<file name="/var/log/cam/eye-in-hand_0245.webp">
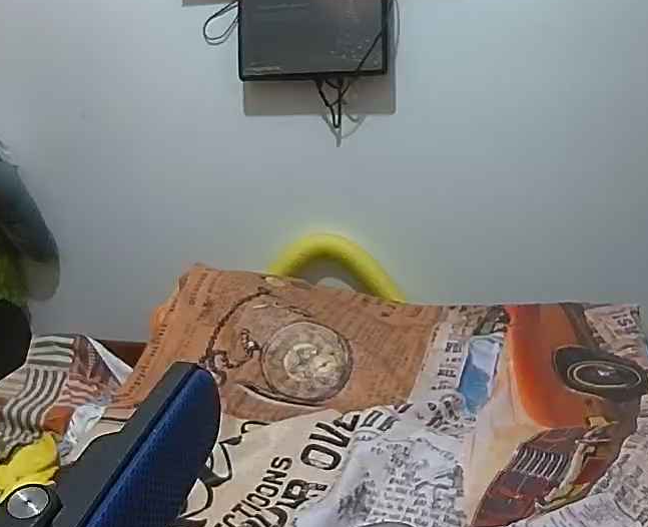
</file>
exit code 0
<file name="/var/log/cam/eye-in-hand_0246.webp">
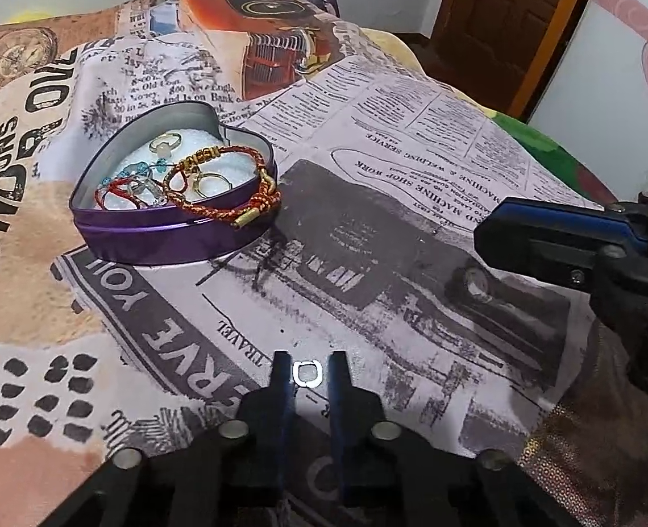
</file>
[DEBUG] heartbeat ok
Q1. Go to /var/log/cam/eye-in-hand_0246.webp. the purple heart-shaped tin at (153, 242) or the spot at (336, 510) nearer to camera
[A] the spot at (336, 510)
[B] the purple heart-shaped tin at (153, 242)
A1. [A] the spot at (336, 510)

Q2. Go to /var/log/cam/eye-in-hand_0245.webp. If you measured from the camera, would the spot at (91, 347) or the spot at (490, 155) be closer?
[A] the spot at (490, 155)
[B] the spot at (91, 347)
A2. [B] the spot at (91, 347)

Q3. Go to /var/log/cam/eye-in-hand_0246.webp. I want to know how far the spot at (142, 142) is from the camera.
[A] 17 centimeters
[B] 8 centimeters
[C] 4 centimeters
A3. [A] 17 centimeters

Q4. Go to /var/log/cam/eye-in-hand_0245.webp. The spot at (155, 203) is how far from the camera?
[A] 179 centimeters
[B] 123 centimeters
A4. [A] 179 centimeters

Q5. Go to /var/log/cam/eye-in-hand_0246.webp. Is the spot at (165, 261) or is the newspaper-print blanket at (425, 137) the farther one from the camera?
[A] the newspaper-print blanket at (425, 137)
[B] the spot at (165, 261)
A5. [A] the newspaper-print blanket at (425, 137)

